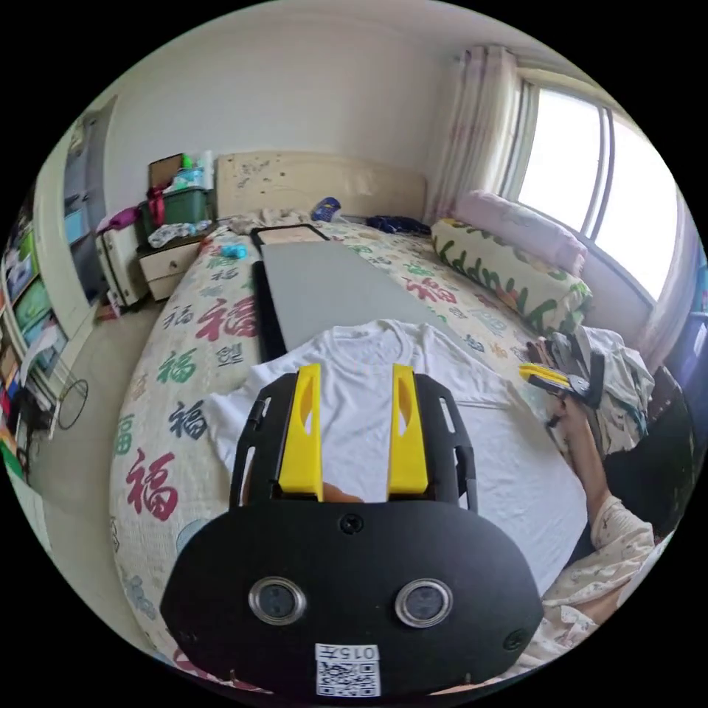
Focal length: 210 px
3D distance between pixel 477,260 and pixel 243,314:
1694 mm
pixel 535,404 camera distance:
631 mm
pixel 477,260 depth value:
1398 mm
camera-to-pixel 275,248 distance:
1368 mm
pixel 499,503 range from camera:
362 mm
greater camera distance (pixel 425,192, pixel 243,314):
pixel 425,192
distance from camera to pixel 509,333:
989 mm
